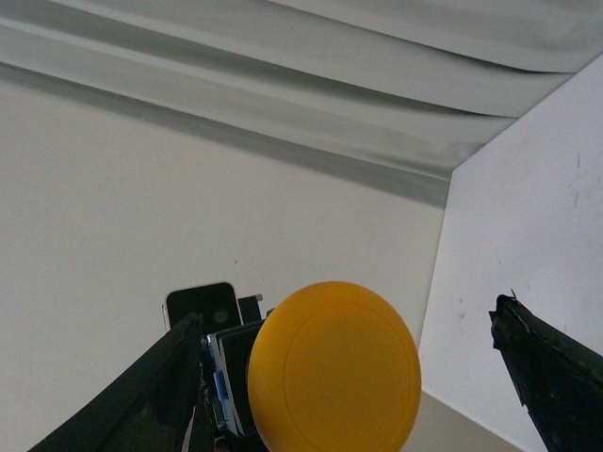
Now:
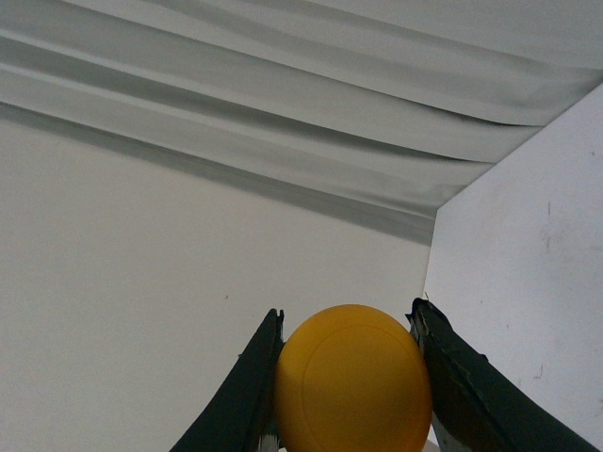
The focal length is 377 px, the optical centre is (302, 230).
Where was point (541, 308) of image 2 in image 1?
[565, 267]
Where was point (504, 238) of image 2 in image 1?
[526, 196]
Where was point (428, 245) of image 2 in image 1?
[442, 208]
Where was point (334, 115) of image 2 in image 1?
[345, 65]
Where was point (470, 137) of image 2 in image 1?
[493, 87]
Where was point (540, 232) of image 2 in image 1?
[567, 187]
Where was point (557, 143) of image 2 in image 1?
[590, 90]
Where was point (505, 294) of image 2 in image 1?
[526, 254]
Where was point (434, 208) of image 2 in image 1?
[450, 169]
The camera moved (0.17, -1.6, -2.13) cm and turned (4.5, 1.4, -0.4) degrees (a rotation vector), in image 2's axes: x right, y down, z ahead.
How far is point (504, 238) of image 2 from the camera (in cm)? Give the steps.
Same point in image 1: (526, 196)
Lens distortion: small
Corrected for the turn = (526, 196) rotated by (-4.5, -1.4, 0.4) degrees = (513, 227)
Parallax in y = 227 - 238 = -11 px
Pixels from centre = 227 - 230 = -3 px
Depth = (focal length * move down - pixels from centre * move ahead) / parallax = (377 * (-1.6) - (-3) * (-2.13)) / (-11) = (-603.2 - 6.39) / (-11) = -609.59 / (-11) = 55.4 cm
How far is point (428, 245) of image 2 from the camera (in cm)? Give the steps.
Same point in image 1: (442, 208)
Lens distortion: small
Corrected for the turn = (442, 208) rotated by (-4.5, -1.4, 0.4) degrees = (431, 239)
Parallax in y = 239 - 245 = -6 px, too small to triangulate
Estimated depth ≈ 83.5 cm
